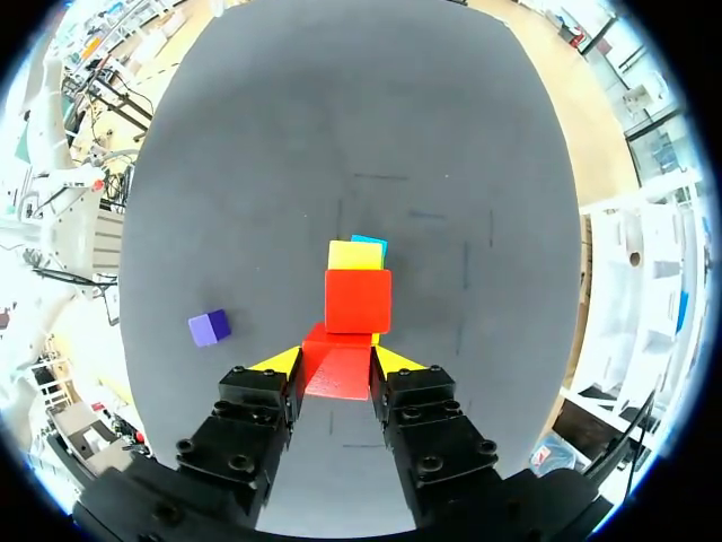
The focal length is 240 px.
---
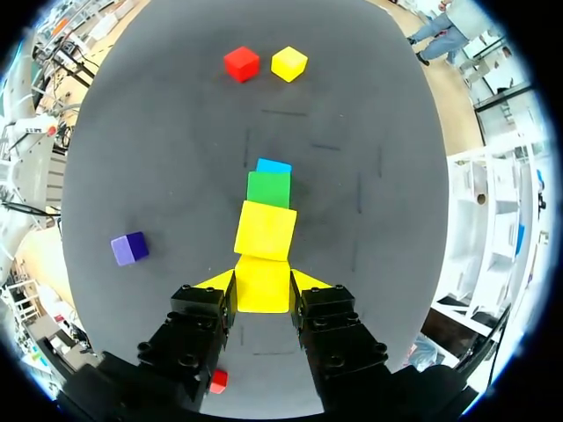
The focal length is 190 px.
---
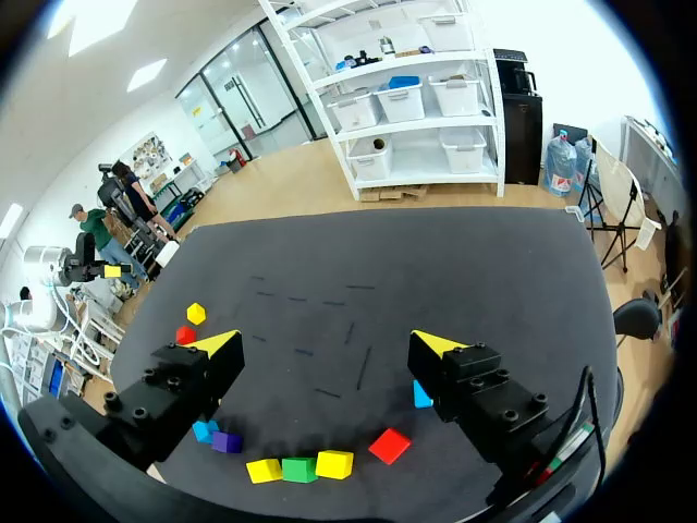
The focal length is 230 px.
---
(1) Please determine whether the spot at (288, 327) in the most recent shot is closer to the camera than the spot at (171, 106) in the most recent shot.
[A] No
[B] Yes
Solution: [B] Yes
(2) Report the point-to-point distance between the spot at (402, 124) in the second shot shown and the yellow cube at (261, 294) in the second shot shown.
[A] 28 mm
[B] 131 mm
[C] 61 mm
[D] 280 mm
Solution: [D] 280 mm
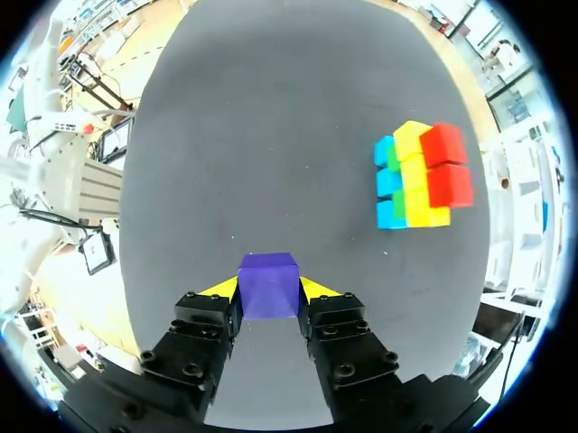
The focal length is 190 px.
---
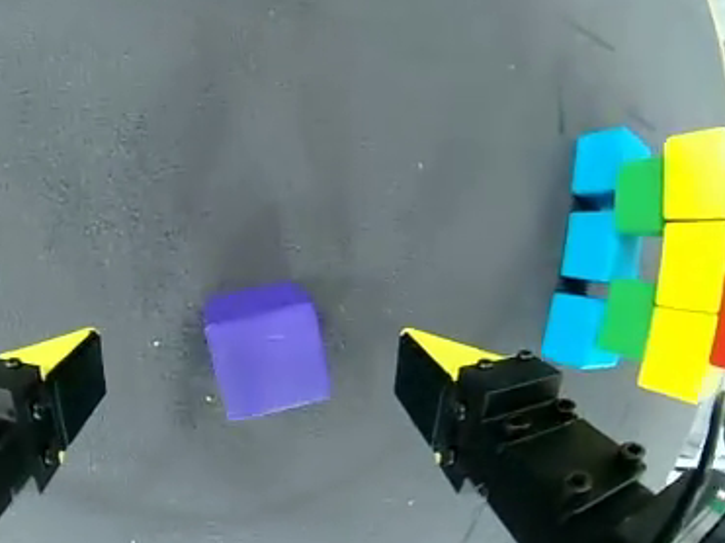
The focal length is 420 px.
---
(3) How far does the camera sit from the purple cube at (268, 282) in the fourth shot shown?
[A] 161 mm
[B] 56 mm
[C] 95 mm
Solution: [C] 95 mm
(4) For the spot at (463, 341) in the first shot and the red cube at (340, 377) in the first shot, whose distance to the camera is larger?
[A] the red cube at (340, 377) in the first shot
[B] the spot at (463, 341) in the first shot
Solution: [B] the spot at (463, 341) in the first shot
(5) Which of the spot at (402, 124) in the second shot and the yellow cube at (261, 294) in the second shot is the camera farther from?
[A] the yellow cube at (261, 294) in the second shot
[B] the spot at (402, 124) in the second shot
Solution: [B] the spot at (402, 124) in the second shot
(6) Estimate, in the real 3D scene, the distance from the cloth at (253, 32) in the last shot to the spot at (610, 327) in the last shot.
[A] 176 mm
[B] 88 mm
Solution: [A] 176 mm
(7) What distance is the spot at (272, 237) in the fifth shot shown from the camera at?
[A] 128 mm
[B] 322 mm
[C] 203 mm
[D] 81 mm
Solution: [A] 128 mm
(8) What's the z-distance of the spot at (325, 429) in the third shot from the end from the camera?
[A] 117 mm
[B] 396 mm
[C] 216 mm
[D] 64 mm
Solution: [C] 216 mm
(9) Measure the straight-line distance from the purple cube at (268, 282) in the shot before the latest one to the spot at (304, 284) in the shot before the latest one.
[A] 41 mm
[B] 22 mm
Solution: [B] 22 mm
